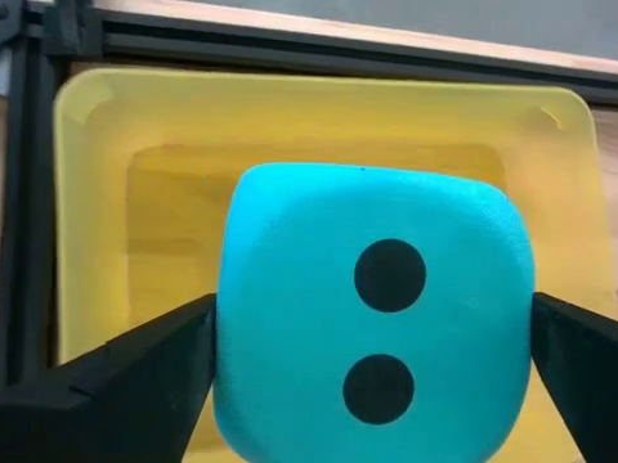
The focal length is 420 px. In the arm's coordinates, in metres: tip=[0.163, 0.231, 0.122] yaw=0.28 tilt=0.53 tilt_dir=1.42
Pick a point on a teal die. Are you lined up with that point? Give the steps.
Teal die: at (379, 274)
Spot straight below the gripper: (376, 307)
Error right in the image ≈ -0.004 m
Error up in the image ≈ 0.008 m
Image right, in the arm's axes = (cos(yaw), sin(yaw)) = (cos(0.28), sin(0.28)) = (0.961, 0.276)
Image up, in the arm's axes = (-sin(yaw), cos(yaw)) = (-0.276, 0.961)
Move = error right × image right + error up × image up = -0.004 × (0.961, 0.276) + 0.008 × (-0.276, 0.961) = (-0.006, 0.007) m
Goal = tip + move = (0.163, 0.231) + (-0.006, 0.007) = (0.157, 0.238) m
Length of the move = √((-0.006)² + 0.007²) = 0.009 m
Lined up (within 0.02 m)? 0.009 < 0.02, so yes
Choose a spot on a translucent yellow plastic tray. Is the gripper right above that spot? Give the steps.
Translucent yellow plastic tray: at (164, 130)
Spot straight below the gripper: (376, 307)
Error right in the image ≈ -0.075 m
Error up in the image ≈ 0.086 m
Image right, in the arm's axes = (cos(yaw), sin(yaw)) = (cos(0.28), sin(0.28)) = (0.961, 0.276)
Image up, in the arm's axes = (-sin(yaw), cos(yaw)) = (-0.276, 0.961)
Move = error right × image right + error up × image up = -0.075 × (0.961, 0.276) + 0.086 × (-0.276, 0.961) = (-0.096, 0.062) m
Goal = tip + move = (0.163, 0.231) + (-0.096, 0.062) = (0.067, 0.293) m
Length of the move = √((-0.096)² + 0.062²) = 0.114 m
Lined up (within 0.02 m)? 0.114 ≥ 0.02, so no
